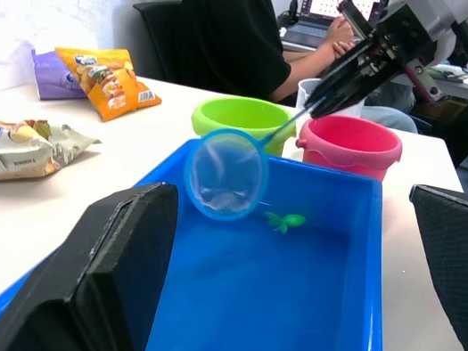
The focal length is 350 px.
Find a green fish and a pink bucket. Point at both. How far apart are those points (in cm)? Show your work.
Green fish: pixel (292, 220), depth ≈ 35.5 cm
Pink bucket: pixel (346, 135), depth ≈ 42.9 cm
Difference across the image ≈ 12.3 cm
Depth difference = 42.9 - 35.5 = 7.4 cm
Straight-line distance = √(difference across the image² + depth difference²) = √(12.3² + 7.4²) = 14.4 cm
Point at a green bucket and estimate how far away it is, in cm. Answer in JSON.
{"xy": [259, 118], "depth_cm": 44.8}
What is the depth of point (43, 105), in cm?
60.3
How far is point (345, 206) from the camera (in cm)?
33.8
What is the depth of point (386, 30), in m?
0.263
